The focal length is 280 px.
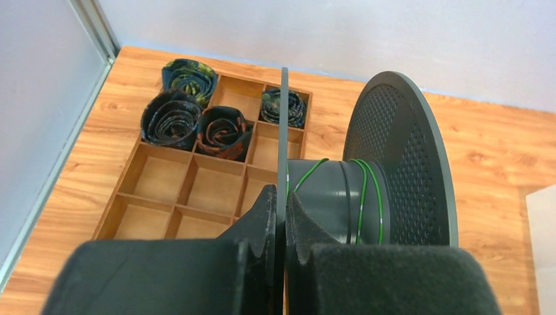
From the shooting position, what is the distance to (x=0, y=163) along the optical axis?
396 millimetres

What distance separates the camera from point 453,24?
1.587 feet

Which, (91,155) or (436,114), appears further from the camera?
(436,114)

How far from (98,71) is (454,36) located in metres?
0.69

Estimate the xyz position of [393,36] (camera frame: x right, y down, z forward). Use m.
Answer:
(0.202, -0.227, 0.514)

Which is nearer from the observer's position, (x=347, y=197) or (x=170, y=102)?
(x=347, y=197)

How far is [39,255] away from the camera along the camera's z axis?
391 millimetres

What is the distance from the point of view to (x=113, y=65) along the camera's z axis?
55.3cm

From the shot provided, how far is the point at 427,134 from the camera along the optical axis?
4.91 inches

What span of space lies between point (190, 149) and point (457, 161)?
500 millimetres

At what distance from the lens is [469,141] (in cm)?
57.8

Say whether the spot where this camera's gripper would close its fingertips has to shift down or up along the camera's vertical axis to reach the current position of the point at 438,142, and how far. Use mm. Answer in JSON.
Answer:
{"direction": "up", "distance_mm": 26}

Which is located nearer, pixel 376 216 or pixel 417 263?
pixel 417 263

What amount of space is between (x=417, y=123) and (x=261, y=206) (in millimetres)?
83

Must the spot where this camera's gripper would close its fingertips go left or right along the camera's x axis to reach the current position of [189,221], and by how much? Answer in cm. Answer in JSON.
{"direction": "left", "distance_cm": 14.4}

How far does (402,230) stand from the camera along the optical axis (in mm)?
140

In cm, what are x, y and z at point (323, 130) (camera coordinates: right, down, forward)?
(7.8, -5.8, 54.6)

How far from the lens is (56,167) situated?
48.0cm

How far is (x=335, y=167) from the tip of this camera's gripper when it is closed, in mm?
47

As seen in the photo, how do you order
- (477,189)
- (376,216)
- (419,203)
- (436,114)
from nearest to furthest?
(419,203), (376,216), (477,189), (436,114)

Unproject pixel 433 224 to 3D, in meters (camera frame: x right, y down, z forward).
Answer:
(0.062, 0.027, 0.116)

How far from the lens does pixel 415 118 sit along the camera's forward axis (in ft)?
0.44

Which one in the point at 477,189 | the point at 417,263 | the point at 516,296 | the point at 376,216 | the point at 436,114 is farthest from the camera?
the point at 436,114

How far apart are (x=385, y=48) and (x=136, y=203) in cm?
51.4

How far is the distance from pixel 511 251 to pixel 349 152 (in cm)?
45.7

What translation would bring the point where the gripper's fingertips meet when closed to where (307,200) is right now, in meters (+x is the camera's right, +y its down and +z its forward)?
(0.014, 0.004, 0.010)

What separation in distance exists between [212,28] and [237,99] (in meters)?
0.14
